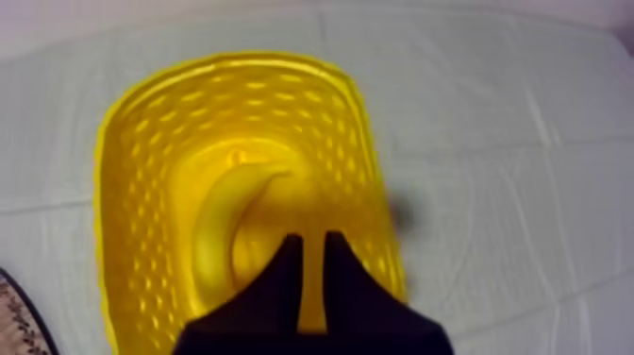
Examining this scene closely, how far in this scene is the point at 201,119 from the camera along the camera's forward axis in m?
0.284

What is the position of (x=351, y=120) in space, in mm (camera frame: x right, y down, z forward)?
(17, -40, 251)

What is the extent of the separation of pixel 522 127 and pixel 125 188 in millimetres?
394

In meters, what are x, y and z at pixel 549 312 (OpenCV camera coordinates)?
(0.230, 0.139, 0.311)

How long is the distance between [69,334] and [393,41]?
1.472 feet

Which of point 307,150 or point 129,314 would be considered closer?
point 129,314

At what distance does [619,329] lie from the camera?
0.311 metres

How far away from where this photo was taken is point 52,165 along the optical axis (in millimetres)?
297

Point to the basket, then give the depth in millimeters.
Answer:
(116,199), 209 millimeters

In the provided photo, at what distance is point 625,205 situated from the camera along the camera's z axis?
0.365 meters

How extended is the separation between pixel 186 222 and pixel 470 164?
273mm

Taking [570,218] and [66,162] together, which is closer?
[66,162]

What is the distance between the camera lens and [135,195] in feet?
0.775

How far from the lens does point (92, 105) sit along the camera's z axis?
319 millimetres

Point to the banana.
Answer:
(219, 228)

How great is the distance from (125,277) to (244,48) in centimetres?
25.4

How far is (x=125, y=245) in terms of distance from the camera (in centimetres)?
21.0

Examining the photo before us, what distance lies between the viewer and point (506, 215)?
0.338m

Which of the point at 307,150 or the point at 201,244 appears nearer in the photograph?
the point at 201,244
